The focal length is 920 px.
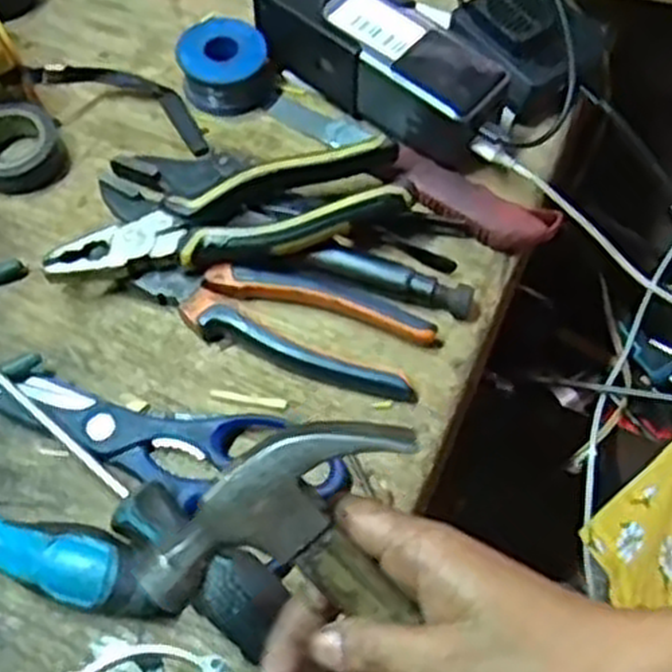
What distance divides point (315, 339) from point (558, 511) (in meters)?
0.298

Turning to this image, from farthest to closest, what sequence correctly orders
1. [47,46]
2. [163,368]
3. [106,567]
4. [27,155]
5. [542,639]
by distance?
[47,46], [27,155], [163,368], [106,567], [542,639]

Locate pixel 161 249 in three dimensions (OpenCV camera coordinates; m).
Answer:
(-0.092, -0.047, 0.499)

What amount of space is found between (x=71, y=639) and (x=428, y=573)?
0.616 feet

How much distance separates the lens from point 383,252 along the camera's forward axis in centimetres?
52.9

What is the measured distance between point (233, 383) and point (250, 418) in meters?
0.028

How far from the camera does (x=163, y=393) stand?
0.492 metres

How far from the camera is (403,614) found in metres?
0.342

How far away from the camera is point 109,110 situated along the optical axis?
22.86 inches

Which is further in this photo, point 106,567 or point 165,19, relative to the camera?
point 165,19

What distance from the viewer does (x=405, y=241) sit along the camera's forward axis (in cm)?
52.0

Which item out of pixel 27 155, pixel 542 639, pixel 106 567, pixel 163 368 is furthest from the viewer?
pixel 27 155

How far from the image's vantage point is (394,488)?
1.515 feet

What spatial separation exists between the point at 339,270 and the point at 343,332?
0.035m

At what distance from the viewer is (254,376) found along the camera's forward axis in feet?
1.623

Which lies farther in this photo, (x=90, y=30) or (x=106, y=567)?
(x=90, y=30)

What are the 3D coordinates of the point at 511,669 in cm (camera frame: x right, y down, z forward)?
(6.2, 11.7, 31.7)

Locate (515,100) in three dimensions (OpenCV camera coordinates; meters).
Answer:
(0.111, -0.145, 0.557)

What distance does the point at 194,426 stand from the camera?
1.536ft

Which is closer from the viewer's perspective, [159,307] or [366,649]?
[366,649]

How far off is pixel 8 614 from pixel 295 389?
0.566 feet

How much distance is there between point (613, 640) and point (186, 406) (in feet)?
0.827

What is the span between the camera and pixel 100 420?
471mm
